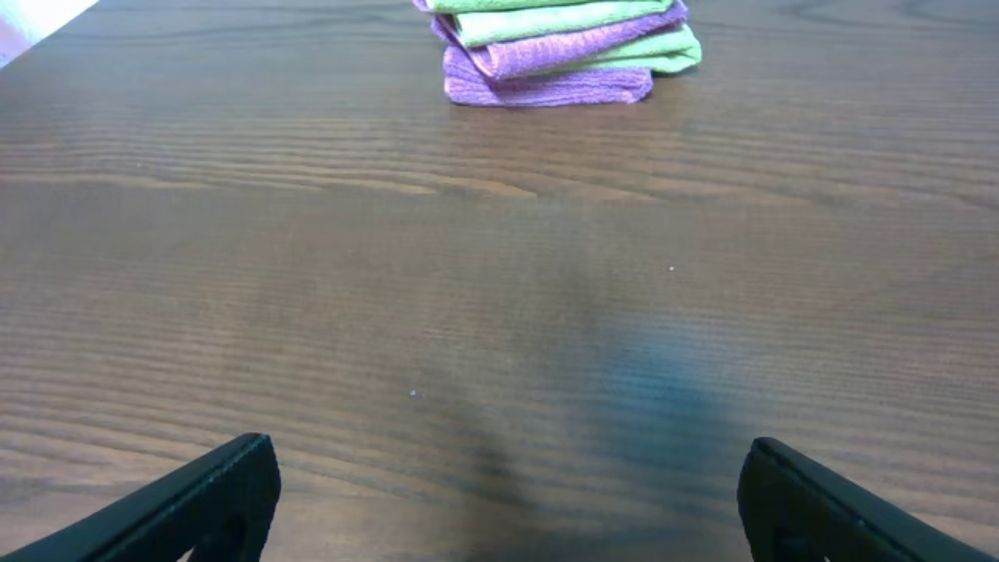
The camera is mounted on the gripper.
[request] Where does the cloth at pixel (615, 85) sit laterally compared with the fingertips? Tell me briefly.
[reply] Something like 80 mm right.
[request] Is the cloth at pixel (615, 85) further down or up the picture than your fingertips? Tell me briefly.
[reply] In the picture, the cloth at pixel (615, 85) appears further up.
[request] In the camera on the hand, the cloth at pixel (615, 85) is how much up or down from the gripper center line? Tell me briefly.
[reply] 40 mm up in the wrist view.
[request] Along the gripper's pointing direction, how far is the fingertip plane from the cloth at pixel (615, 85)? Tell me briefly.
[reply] The cloth at pixel (615, 85) is 313 mm ahead.
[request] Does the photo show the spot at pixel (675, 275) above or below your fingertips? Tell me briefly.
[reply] In the photo, the spot at pixel (675, 275) is above the fingertips.
